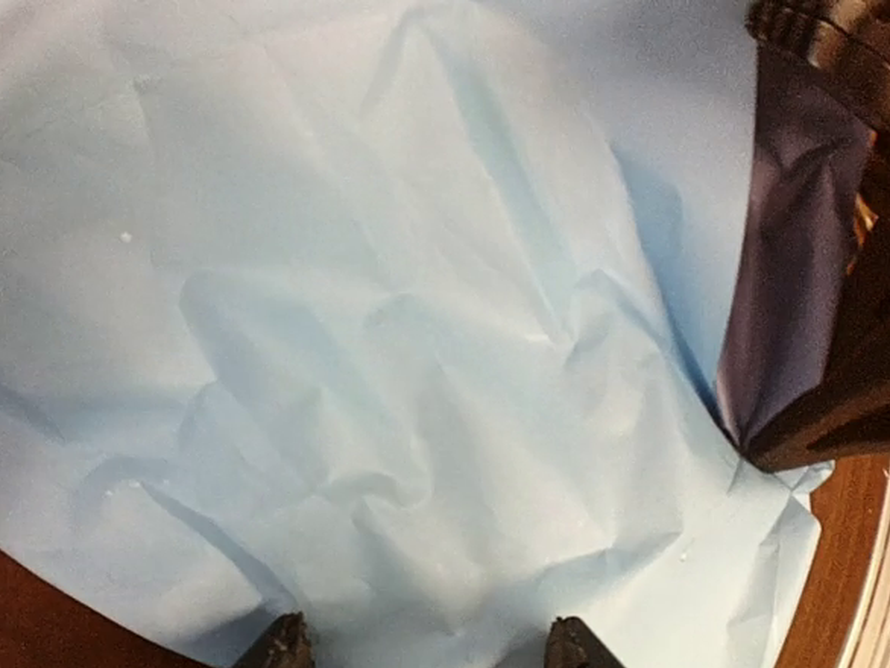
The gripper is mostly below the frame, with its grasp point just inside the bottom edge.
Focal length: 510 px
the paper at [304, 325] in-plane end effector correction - 2.6 cm left, 5.5 cm up
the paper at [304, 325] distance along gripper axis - 3.5 cm
